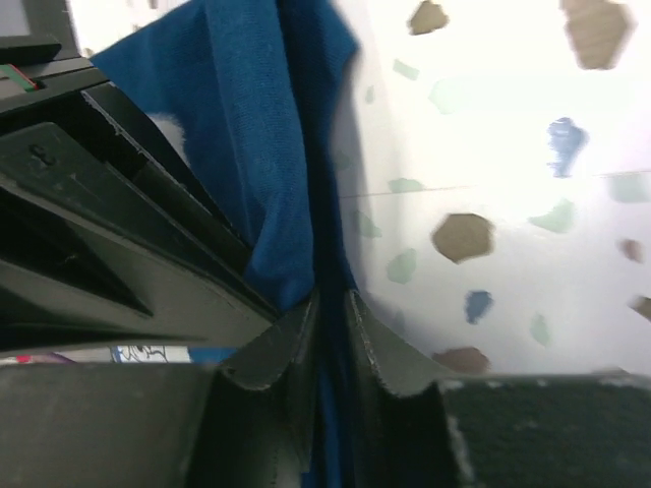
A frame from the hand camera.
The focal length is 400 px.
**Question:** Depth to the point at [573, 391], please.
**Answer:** Looks like 3.3 cm.

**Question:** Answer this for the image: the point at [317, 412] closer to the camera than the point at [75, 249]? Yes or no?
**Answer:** No

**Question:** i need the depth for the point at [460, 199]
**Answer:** Depth: 11.2 cm.

